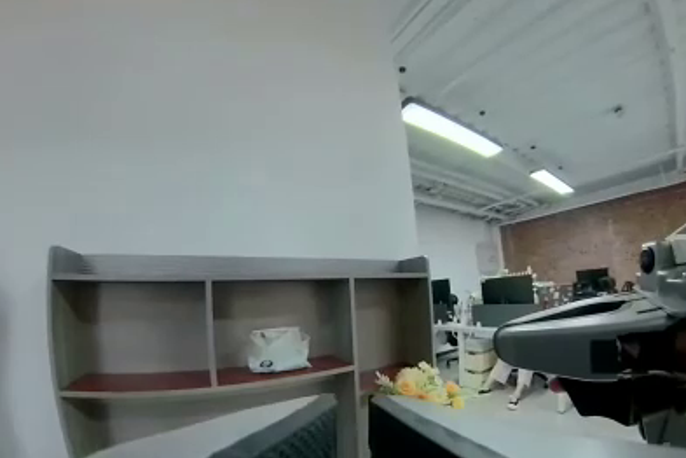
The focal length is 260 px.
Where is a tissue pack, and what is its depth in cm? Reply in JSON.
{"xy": [280, 346], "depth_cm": 55.0}
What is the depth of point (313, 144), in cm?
73.5
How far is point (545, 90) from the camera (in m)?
1.764
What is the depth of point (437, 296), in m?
3.312
